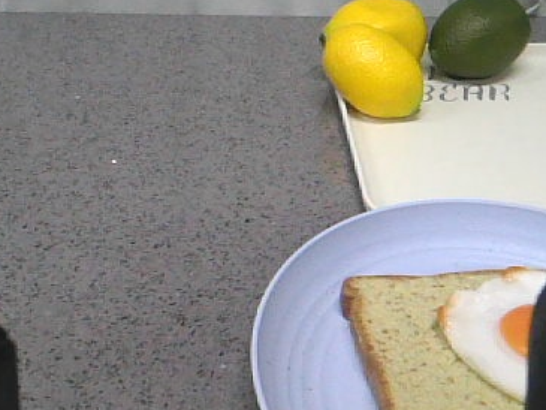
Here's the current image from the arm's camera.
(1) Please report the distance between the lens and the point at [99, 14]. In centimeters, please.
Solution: 71 cm.
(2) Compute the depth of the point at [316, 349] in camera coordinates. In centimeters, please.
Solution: 34 cm.
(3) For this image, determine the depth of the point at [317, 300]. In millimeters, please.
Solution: 361 mm.
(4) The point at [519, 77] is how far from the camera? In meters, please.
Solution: 0.60 m.
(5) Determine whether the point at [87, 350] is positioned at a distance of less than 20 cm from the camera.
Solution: No.
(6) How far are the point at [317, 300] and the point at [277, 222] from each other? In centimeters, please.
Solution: 9 cm.
